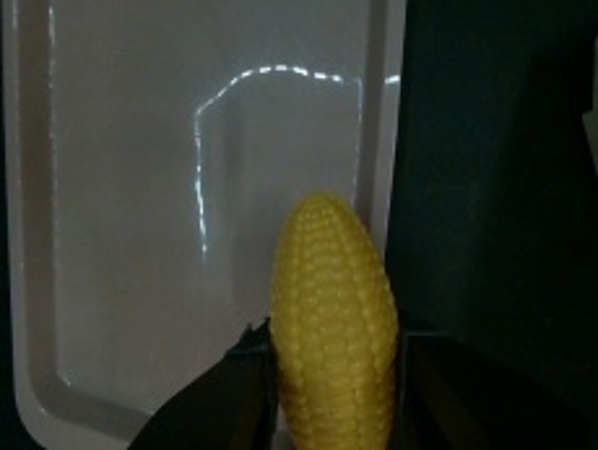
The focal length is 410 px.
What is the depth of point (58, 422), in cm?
16.8
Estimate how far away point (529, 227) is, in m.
0.152
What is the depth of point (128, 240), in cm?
17.3
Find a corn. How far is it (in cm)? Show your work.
Pixel: (334, 318)
Edges: (279, 358), (393, 358)
Size in the image = 393 - 279 = 114 px
Physical size ~ 3.2 cm
Distance = focal length * physical size / size in the image = 410 * 3.2 / 114 = 11.5 cm
